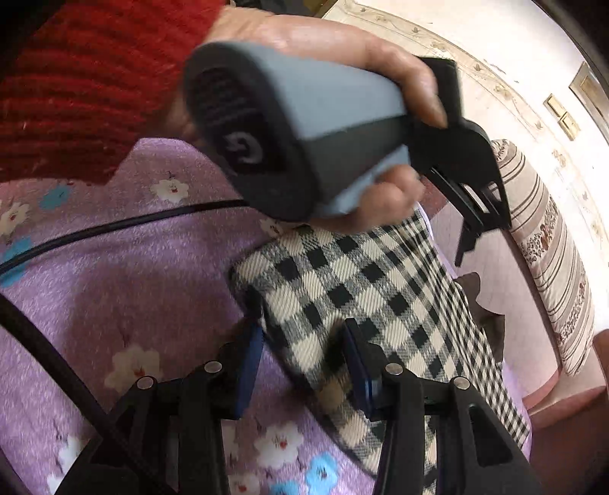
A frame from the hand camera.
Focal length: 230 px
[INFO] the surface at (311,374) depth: 4.1 in.
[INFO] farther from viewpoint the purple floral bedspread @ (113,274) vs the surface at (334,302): The surface at (334,302).
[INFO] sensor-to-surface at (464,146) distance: 3.6 in.
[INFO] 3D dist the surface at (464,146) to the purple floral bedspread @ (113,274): 7.4 in.
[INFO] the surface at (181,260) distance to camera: 4.3 in.
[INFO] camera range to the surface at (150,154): 5.3 in.
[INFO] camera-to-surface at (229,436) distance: 2.9 in.
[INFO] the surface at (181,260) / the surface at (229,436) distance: 3.5 in.
